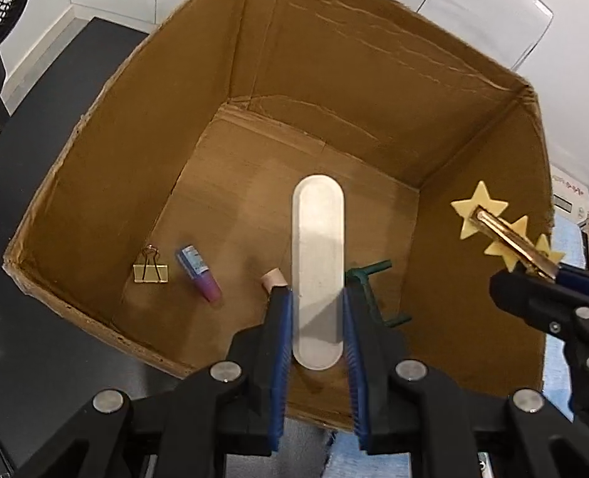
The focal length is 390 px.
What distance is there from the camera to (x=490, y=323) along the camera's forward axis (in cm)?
23.9

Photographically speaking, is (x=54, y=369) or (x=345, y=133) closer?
(x=54, y=369)

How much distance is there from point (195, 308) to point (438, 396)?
0.304 meters

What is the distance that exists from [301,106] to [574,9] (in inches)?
40.33

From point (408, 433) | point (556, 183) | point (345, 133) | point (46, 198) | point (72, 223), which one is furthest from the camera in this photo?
point (556, 183)

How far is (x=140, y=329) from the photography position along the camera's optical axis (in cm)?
32.6

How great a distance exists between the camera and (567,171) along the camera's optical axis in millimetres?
1389

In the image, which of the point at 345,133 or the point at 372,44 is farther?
the point at 345,133

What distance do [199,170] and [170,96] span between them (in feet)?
0.454

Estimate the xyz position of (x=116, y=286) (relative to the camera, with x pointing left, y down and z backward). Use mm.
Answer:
(155, 44, -308)

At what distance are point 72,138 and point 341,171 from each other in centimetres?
32.1

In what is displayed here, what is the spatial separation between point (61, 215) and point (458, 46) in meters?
0.311

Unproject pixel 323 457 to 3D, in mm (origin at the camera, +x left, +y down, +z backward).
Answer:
(-26, 219, -339)

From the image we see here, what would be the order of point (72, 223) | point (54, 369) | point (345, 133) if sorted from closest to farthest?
point (72, 223)
point (54, 369)
point (345, 133)

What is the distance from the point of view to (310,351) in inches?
5.03

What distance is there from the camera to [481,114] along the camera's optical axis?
1.065 feet

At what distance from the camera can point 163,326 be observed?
333 mm

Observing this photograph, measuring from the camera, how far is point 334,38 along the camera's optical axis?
313 millimetres

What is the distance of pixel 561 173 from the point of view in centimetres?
137.4

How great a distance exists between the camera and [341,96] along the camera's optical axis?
0.377 meters

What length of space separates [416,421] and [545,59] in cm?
134.1

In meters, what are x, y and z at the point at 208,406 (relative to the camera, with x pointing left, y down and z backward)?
(0.017, 0.033, -0.070)

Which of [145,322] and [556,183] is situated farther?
[556,183]
